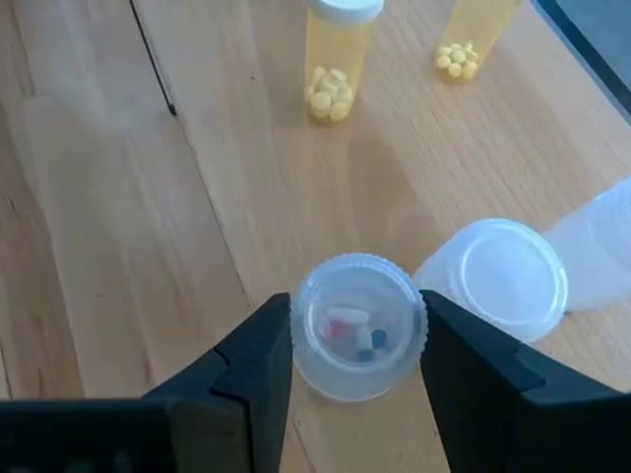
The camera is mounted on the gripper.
Relative to the camera, the point at column 172, row 227 is deeper than the point at column 417, row 124 by 129 mm.
From where the picture was taken, the point at column 510, row 377 is about 63 mm away.
Out of the point at column 627, row 93 and the point at column 324, row 191, closest to the camera is the point at column 324, row 191.
The depth of the point at column 174, row 371 is 283 mm.
Measured from the camera, the point at column 398, row 138 is 188 mm away.
